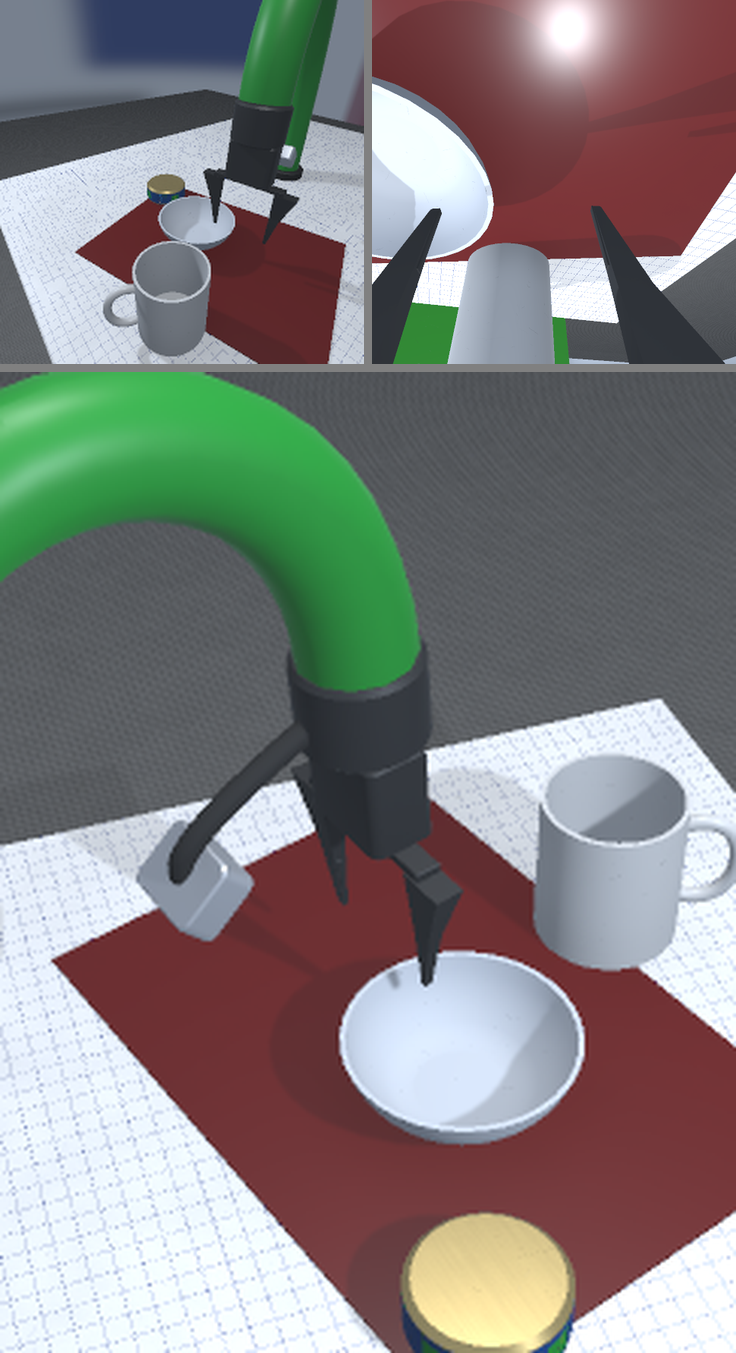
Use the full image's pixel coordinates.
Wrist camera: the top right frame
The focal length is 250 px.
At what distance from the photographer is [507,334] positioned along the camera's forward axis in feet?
0.607

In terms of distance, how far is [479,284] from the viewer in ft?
0.706

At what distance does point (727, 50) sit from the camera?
0.138 meters

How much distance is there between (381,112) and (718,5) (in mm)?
181

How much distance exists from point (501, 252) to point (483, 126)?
12.9 centimetres

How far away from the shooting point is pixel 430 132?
5.88 inches

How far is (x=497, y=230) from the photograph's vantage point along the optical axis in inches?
8.97

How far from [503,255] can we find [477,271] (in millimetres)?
27

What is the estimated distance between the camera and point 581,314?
1.247 ft

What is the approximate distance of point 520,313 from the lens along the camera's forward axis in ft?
0.652

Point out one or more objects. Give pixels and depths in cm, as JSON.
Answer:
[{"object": "mug", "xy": [505, 308], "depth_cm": 19.7}]

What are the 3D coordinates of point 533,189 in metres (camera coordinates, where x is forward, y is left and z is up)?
(0.195, 0.017, -0.006)

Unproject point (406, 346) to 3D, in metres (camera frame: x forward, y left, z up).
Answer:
(0.476, 0.298, -0.329)

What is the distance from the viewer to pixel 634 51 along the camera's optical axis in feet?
0.438
